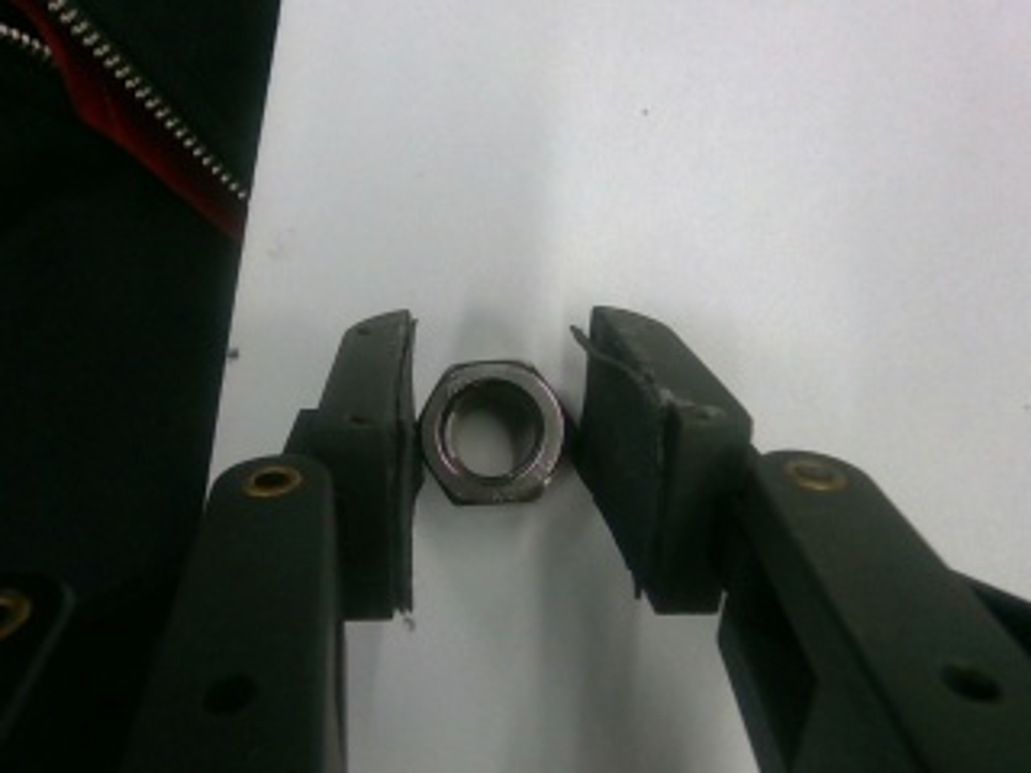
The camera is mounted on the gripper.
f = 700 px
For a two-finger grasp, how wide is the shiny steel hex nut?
0.018 metres.

